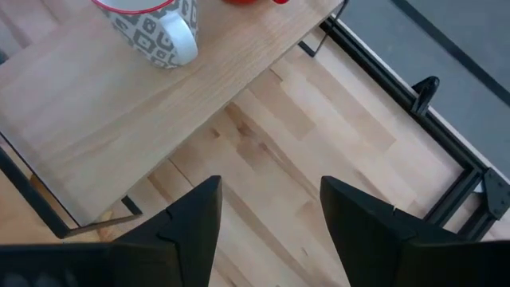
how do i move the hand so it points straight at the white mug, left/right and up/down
8.9 cm to the left / 7.3 cm up.
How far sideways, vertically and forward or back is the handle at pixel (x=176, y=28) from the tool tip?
7.1 cm to the left / 6.9 cm up / 12.0 cm forward.
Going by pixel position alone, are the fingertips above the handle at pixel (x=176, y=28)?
No.
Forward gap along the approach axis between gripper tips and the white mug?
Approx. 12.5 cm.
